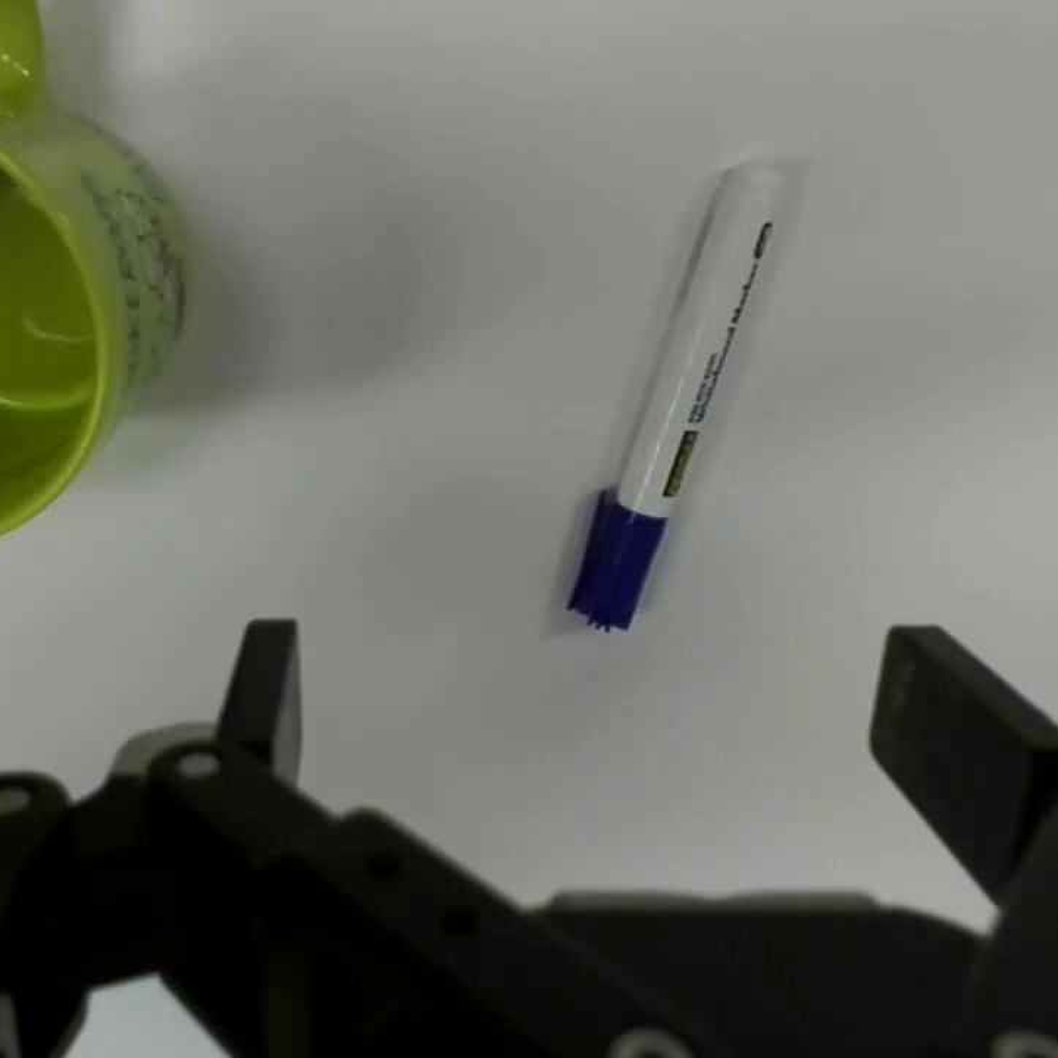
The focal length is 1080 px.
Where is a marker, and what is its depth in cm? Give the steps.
Position in the image: (729, 262)
Opposite edges: (596, 626), (766, 164)
Apparent span = sqrt((766 - 596)^2 + (626 - 164)^2) = 492 px
Real span: about 13.2 cm
Distance = focal length * real span / apparent span = 1080 * 13.2 / 492 = 29.0 cm
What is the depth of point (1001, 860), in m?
0.131
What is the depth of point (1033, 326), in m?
0.296
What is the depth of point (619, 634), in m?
0.332
